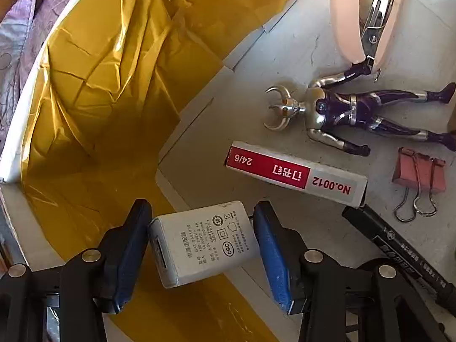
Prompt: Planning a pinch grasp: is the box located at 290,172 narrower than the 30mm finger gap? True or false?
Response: True.

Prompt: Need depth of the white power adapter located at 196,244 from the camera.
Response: 10.1cm.

